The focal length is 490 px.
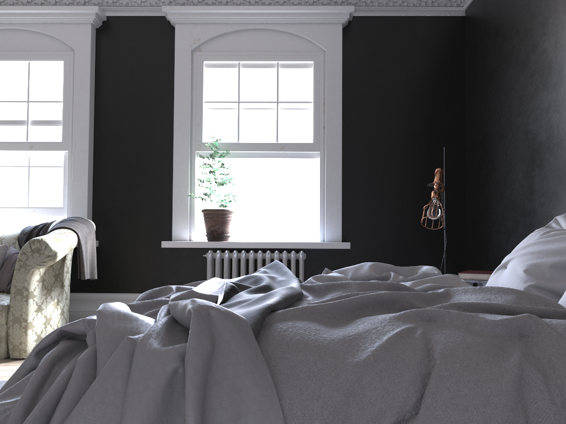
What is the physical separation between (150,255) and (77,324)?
161 inches

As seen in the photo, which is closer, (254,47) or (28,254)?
(28,254)

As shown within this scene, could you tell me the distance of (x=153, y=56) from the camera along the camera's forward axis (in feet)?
18.2

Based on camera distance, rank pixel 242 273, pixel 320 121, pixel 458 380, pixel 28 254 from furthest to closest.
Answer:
pixel 320 121 > pixel 242 273 > pixel 28 254 > pixel 458 380

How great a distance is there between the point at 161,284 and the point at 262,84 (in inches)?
98.0

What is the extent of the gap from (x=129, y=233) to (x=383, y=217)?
284cm

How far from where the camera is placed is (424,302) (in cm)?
196

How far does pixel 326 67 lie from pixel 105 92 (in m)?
2.50

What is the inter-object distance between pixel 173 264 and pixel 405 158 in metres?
2.84

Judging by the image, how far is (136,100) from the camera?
552 cm

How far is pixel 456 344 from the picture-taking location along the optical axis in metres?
1.41

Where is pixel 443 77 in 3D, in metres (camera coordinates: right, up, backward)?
(1.79, 1.62, -5.48)

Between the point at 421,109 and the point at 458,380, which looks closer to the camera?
the point at 458,380

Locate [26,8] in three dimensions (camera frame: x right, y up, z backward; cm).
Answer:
(-278, 232, -533)

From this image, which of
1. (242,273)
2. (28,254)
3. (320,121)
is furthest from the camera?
(320,121)

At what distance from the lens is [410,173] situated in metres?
5.45

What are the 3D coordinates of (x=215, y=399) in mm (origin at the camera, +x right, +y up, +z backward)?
(-167, -441, -1211)

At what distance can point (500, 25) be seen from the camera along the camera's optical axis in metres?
4.57

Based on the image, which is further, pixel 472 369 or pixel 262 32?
pixel 262 32

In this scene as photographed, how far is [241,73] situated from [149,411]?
4.76 meters

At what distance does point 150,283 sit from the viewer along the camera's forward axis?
5.45 meters

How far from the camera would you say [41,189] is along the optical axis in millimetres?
5472

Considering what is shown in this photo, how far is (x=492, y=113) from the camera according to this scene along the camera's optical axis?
4737 millimetres
